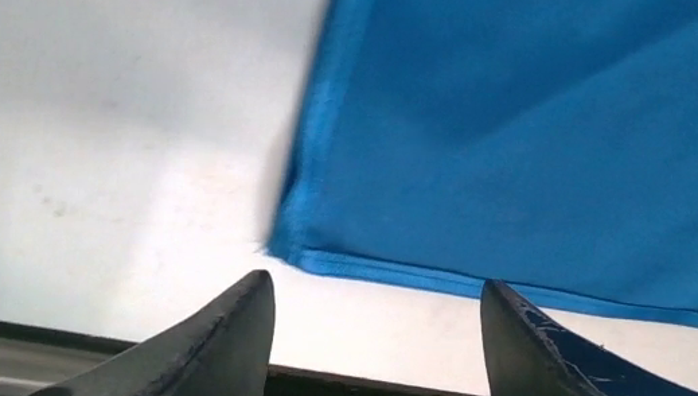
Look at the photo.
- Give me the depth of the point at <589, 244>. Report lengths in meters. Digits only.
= 0.235
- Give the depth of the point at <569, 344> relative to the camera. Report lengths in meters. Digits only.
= 0.096
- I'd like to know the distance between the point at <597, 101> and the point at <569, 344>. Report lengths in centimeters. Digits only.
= 13.4
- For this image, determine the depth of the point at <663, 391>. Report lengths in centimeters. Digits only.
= 7.5
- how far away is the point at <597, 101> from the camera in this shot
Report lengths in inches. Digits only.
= 8.1
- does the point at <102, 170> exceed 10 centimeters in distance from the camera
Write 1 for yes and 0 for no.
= 1
